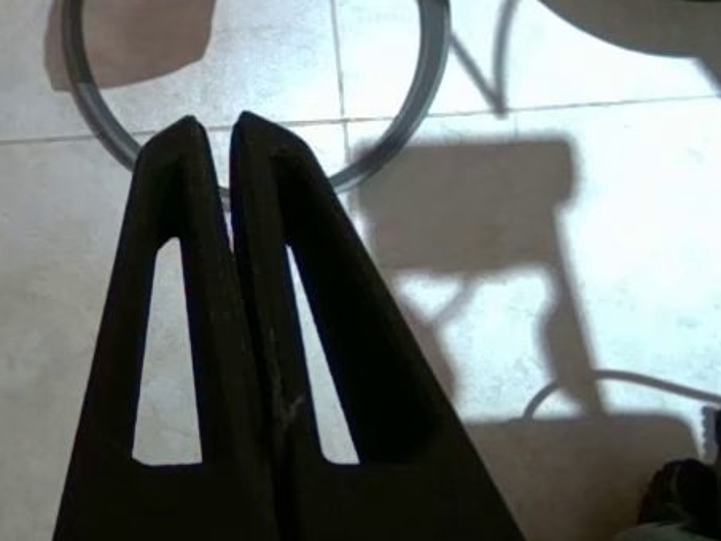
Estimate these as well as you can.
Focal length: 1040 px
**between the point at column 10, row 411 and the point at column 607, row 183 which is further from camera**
The point at column 607, row 183.

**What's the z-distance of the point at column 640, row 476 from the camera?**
734 mm.

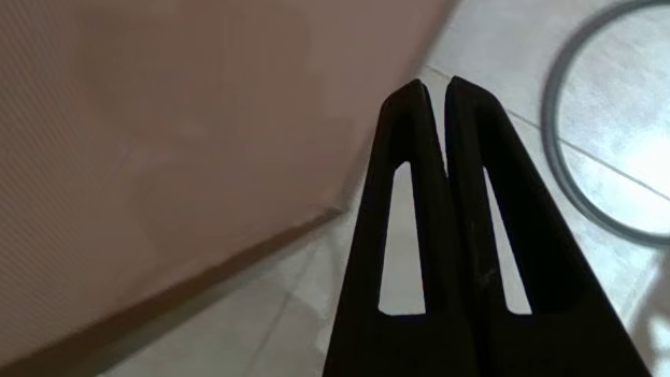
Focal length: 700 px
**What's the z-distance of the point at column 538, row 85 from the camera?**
700 mm.

